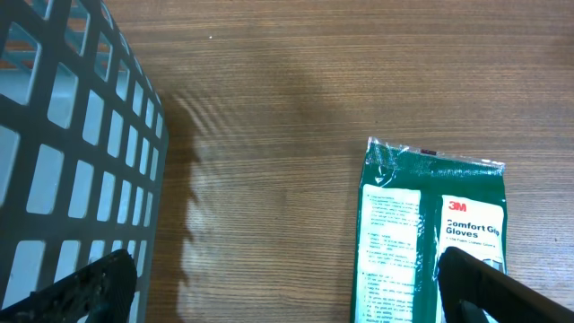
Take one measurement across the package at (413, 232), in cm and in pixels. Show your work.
Physical span ≈ 13.1 cm
Endpoints: (357, 229), (505, 238)
Span in pixels = √((505 − 357)² + (238 − 229)²) = 148 px
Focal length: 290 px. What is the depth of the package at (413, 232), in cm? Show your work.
Distance from the camera = focal length × physical span ÷ span in pixels = 290 × 13.1 ÷ 148 = 25.7 cm
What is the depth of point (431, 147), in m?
0.291
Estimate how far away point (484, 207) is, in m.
0.260
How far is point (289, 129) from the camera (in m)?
0.297
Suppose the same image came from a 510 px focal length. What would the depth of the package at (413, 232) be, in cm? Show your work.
Distance from the camera = focal length × physical span ÷ span in pixels = 510 × 13.1 ÷ 148 = 45.1 cm
